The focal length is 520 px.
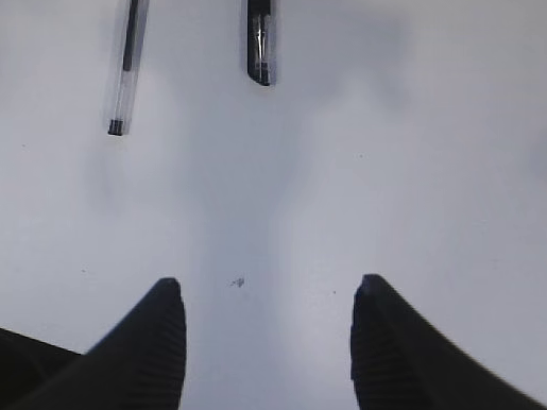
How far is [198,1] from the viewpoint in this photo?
0.945 ft

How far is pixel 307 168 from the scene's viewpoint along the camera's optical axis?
298 mm

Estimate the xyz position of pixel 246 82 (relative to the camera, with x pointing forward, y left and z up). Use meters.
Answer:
(0.293, 0.015, 0.070)

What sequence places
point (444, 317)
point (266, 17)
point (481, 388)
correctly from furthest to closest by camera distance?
point (444, 317) → point (266, 17) → point (481, 388)

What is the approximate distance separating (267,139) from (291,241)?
0.061m

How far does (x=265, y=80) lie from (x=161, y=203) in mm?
93

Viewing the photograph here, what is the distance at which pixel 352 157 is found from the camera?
11.66 inches

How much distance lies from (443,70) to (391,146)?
0.050 meters

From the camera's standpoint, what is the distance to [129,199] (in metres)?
0.306

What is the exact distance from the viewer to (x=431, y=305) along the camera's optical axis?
30.6 centimetres

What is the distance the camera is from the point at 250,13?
0.924ft

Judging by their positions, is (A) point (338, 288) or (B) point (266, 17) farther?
(A) point (338, 288)

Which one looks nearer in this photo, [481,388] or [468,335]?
[481,388]

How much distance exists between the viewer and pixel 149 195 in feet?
1.001

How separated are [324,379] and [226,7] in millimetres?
223

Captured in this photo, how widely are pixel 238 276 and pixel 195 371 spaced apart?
0.210 ft

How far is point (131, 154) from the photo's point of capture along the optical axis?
302mm

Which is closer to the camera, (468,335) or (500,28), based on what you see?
(500,28)

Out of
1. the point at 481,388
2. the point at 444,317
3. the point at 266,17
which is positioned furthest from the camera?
the point at 444,317

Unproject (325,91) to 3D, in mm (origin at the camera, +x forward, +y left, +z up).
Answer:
(292, -29, 64)

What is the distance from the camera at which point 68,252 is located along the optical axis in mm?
312

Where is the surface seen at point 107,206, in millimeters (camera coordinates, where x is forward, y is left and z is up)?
(307, 98, -1)

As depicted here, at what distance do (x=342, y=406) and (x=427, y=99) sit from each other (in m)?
0.186
